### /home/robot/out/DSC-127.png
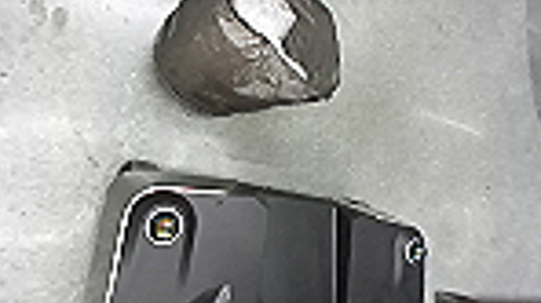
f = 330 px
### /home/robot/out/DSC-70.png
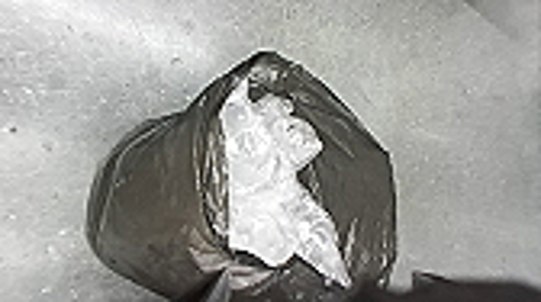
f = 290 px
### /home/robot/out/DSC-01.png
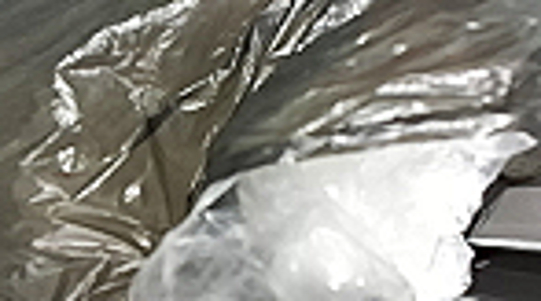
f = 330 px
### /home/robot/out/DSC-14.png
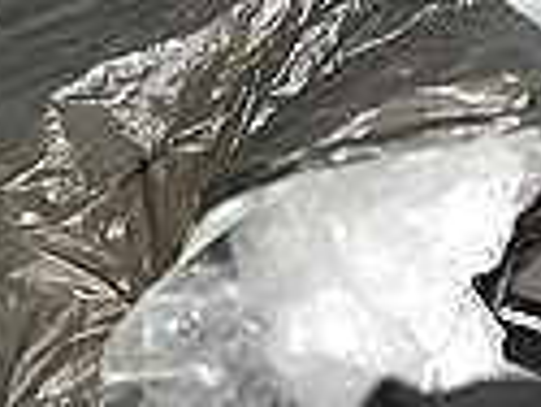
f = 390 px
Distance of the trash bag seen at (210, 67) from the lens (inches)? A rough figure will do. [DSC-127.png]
23 in
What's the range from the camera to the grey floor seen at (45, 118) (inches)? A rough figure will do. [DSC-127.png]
27 in
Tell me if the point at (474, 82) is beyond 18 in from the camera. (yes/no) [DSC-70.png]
yes
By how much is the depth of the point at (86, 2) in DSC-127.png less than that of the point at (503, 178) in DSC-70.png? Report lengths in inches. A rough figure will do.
16 in
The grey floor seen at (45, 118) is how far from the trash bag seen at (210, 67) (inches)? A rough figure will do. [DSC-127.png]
14 in
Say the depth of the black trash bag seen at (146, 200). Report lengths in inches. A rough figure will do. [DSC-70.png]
9 in
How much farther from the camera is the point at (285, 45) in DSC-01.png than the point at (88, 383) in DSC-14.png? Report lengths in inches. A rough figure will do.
1 in
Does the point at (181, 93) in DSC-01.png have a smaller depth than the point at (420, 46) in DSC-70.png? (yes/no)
yes
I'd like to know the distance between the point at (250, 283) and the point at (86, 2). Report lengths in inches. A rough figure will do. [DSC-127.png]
26 in
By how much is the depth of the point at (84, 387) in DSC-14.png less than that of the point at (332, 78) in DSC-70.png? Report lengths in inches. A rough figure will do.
21 in
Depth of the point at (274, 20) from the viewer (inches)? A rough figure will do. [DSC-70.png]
23 in
